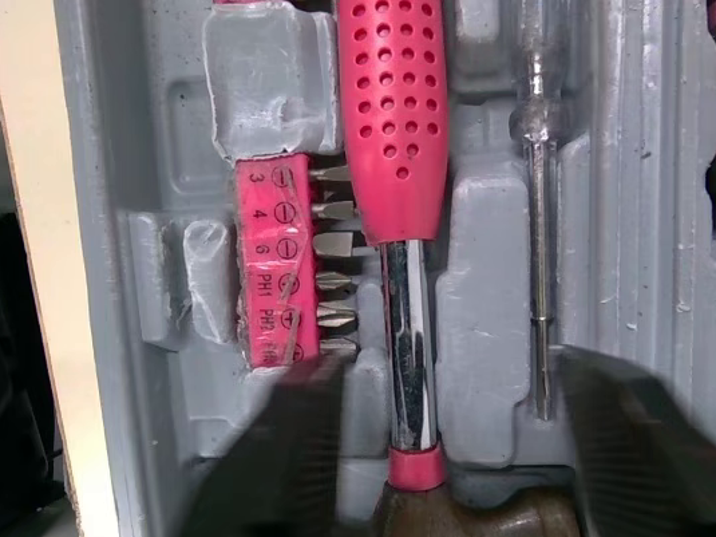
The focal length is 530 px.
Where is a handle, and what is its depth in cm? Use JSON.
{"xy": [391, 39], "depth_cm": 10.4}
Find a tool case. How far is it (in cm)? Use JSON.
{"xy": [659, 293], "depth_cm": 10.5}
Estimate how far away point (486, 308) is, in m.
0.113
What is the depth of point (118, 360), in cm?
12.3
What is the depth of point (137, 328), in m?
0.125
